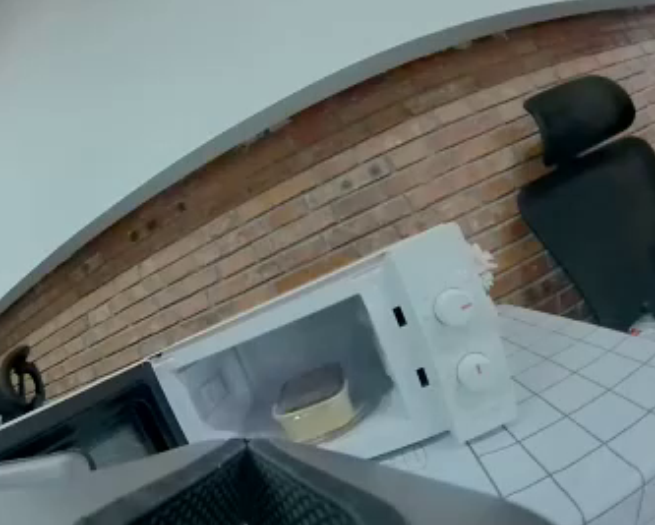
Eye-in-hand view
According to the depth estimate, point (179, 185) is 80.9 cm from the camera.
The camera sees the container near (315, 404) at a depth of 37.9 cm.
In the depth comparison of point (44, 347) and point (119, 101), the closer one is point (119, 101).
